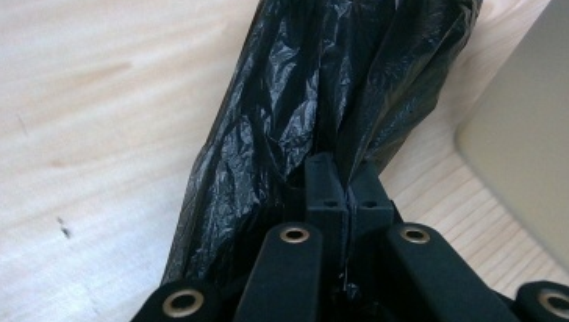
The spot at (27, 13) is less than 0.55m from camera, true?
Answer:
Yep.
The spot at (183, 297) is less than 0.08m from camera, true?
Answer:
Yep.
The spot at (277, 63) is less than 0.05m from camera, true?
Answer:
Nope.
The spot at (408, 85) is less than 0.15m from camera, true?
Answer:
Yep.
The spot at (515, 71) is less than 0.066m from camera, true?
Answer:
Nope.
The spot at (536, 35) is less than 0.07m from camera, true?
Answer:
Nope.
